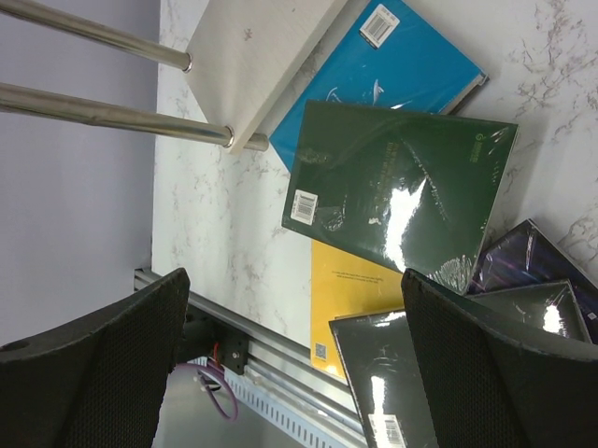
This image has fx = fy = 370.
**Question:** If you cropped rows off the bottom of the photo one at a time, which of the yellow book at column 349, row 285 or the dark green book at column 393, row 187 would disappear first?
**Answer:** the yellow book

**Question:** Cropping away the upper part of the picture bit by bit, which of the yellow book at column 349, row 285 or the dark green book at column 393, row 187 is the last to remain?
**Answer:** the yellow book

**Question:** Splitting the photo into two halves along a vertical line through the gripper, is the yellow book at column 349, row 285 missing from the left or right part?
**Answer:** left

